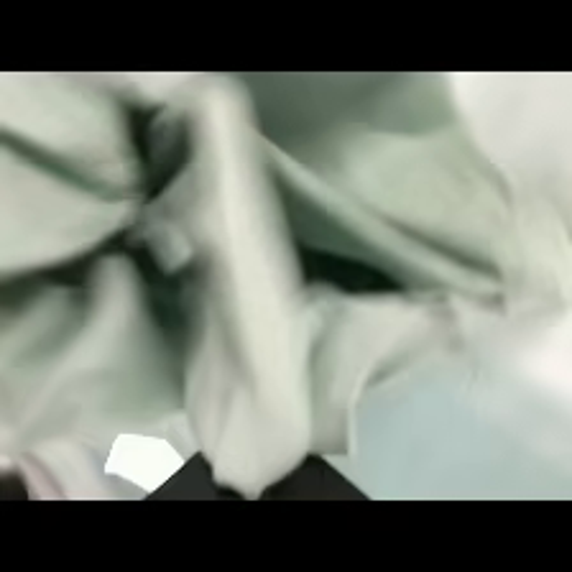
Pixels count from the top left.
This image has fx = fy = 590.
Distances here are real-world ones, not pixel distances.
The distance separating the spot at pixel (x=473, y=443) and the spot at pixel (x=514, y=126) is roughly 177 mm.
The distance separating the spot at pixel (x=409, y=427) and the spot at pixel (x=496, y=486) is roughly 56 mm.
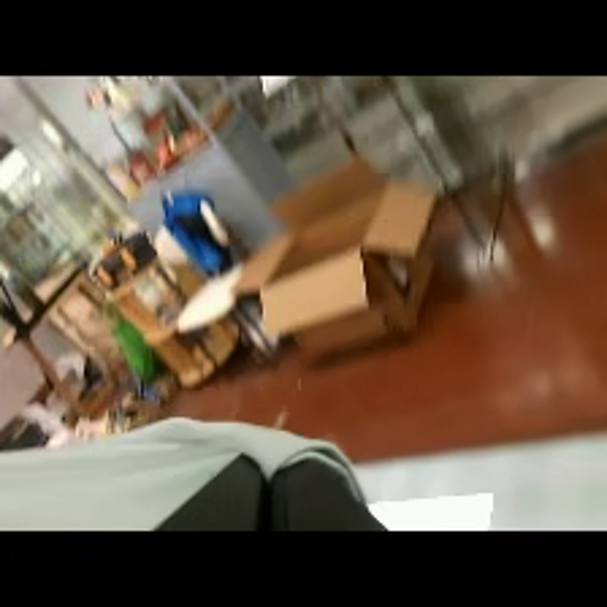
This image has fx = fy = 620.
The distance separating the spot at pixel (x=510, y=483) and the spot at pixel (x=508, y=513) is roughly 38 mm.
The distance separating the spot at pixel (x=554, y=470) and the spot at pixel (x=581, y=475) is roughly 28 mm.
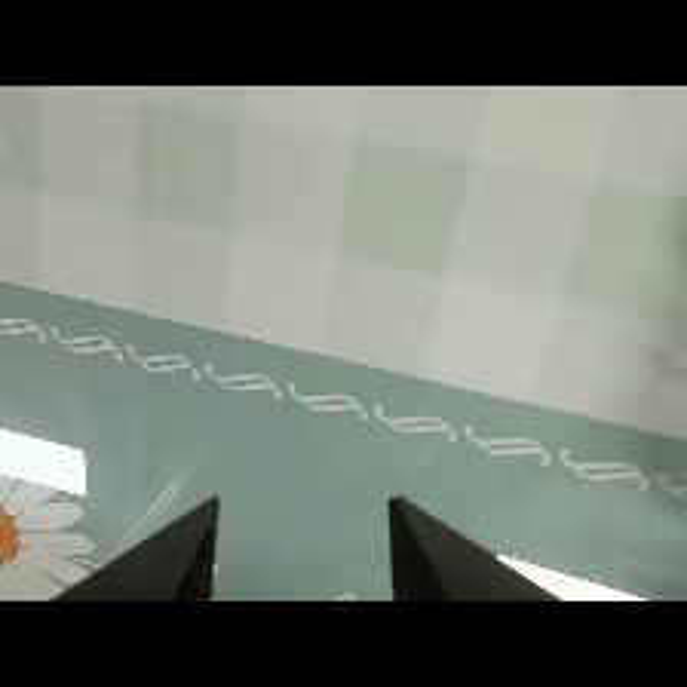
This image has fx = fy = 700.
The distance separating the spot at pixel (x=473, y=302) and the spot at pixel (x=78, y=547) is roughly 233 mm.
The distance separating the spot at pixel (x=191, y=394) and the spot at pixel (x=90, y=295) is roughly 60 mm.
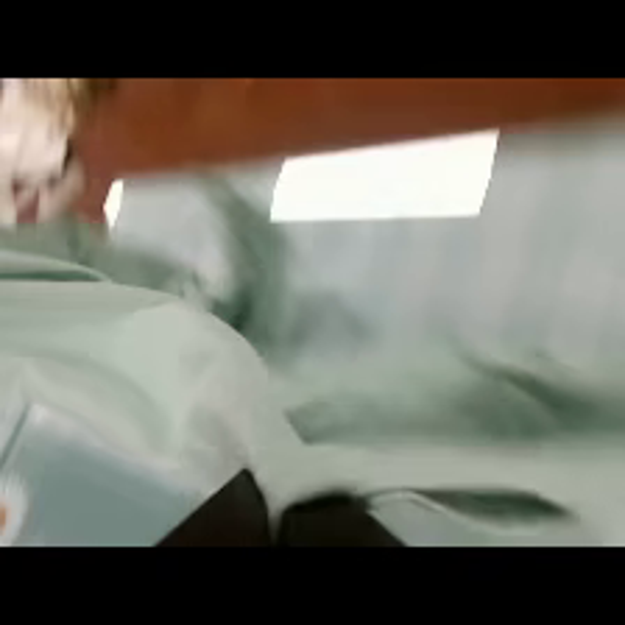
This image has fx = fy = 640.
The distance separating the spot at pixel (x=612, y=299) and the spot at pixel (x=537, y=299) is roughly 54 mm.
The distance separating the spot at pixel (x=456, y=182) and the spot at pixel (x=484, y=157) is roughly 31 mm.
